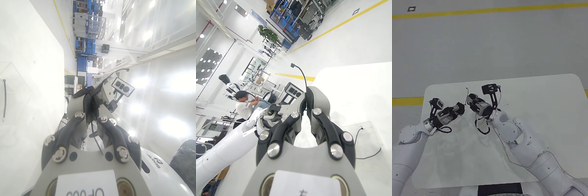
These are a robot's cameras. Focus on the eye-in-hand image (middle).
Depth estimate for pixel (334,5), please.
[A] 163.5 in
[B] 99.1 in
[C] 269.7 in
B
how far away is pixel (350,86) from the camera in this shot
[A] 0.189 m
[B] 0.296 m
B
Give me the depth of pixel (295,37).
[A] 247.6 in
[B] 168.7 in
B
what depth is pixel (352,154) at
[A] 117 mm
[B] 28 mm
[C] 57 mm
C
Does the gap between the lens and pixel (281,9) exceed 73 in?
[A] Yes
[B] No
A
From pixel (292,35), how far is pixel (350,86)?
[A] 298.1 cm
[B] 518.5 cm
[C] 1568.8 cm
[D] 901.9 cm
B
